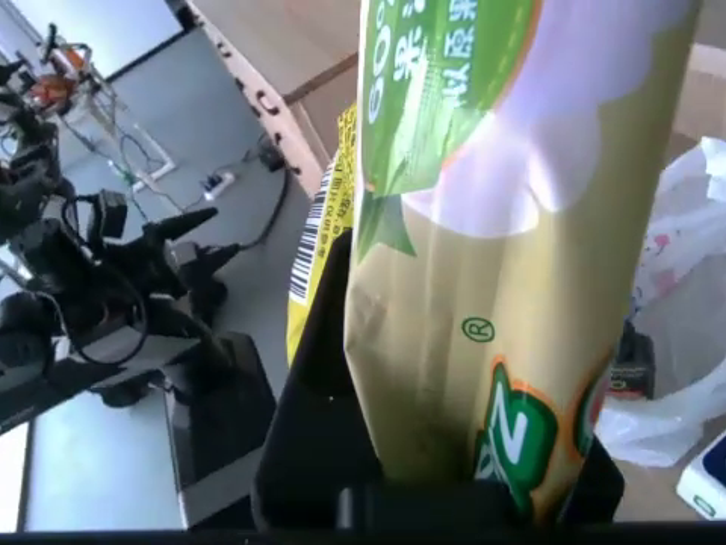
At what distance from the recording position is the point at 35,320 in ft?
1.953

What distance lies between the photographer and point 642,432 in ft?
1.347

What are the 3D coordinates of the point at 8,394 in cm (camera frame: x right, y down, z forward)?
(-45.9, 15.8, 62.4)

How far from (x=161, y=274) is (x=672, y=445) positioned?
587 millimetres

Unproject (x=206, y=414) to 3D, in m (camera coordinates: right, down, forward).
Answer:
(-0.235, 0.212, 0.733)

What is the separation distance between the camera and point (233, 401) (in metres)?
0.735

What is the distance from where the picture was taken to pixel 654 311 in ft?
1.875

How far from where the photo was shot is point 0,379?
612 millimetres

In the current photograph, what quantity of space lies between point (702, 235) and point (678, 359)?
5.35 inches

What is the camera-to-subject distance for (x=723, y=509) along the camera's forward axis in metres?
0.391

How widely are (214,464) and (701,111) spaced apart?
2.627 feet

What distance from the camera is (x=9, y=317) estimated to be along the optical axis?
1.921 feet

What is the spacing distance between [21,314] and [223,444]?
0.306 meters

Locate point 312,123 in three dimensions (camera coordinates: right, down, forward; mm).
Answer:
(-77, -225, 741)

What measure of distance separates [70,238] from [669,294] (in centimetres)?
70.5

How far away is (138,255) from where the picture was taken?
628 mm

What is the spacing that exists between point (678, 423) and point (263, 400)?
1.684ft

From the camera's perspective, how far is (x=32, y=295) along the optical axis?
59.0 centimetres
